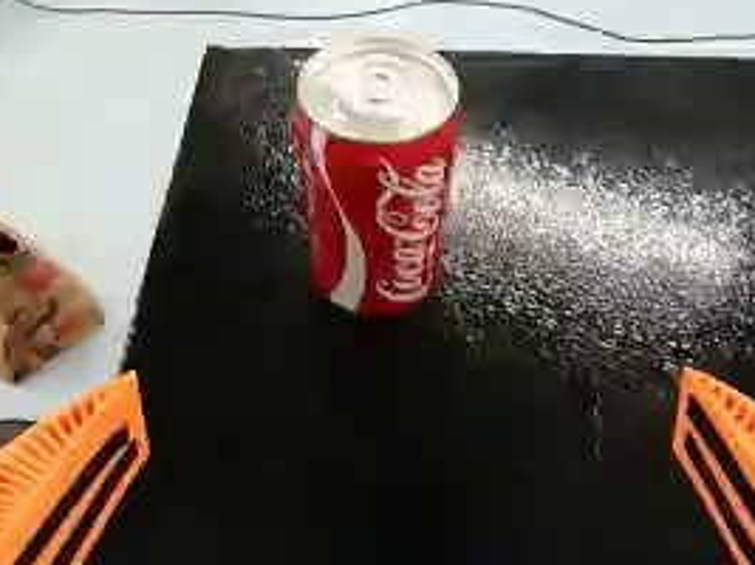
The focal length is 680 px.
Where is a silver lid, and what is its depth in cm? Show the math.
Pixel: (366, 86)
Edges: (298, 91), (456, 91)
Apparent span = 456 - 298 = 158 px
Physical span ≈ 5.4 cm
Depth = focal length · physical span / apparent span = 680 · 5.4 / 158 = 23.2 cm
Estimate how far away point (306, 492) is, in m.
0.248
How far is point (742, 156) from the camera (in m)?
0.364
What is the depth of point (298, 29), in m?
1.742
